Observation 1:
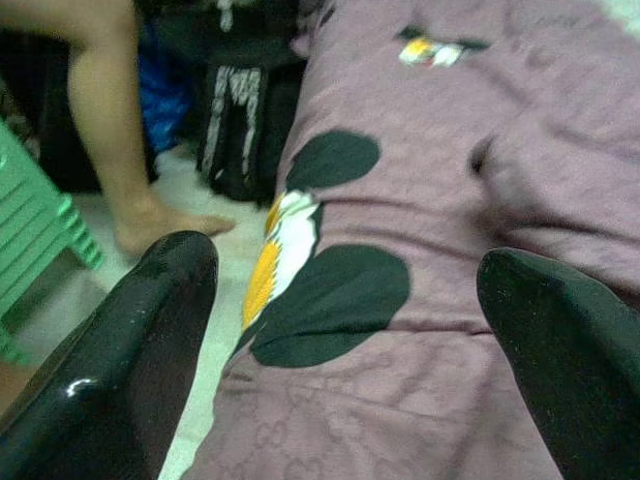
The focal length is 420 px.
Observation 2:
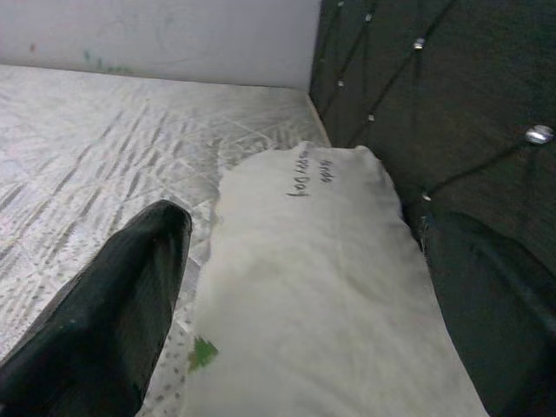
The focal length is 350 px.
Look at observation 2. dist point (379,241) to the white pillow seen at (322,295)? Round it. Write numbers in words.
Twelve centimetres
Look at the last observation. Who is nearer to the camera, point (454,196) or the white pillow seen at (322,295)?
The white pillow seen at (322,295)
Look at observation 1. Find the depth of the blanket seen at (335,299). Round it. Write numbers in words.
Twenty-five centimetres
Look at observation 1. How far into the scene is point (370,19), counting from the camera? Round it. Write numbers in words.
Sixty-seven centimetres
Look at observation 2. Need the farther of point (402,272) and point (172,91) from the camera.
Point (172,91)
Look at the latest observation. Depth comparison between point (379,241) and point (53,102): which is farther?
Point (53,102)
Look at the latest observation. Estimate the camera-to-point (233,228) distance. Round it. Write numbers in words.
Fifty-one centimetres
